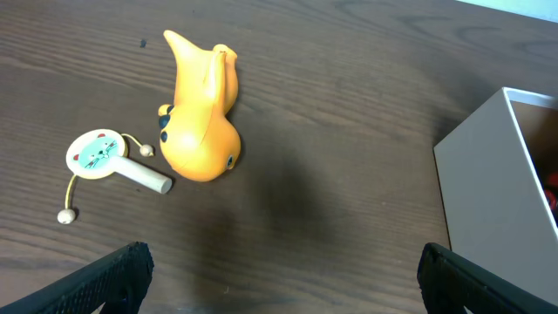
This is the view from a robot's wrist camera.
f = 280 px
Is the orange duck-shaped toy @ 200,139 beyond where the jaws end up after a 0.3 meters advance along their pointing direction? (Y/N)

N

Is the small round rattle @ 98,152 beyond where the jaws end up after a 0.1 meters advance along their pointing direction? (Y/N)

Y

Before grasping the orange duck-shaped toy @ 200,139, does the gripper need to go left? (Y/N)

Y

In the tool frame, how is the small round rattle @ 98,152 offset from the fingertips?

16.9 centimeters left, 3.8 centimeters down and 16.4 centimeters forward

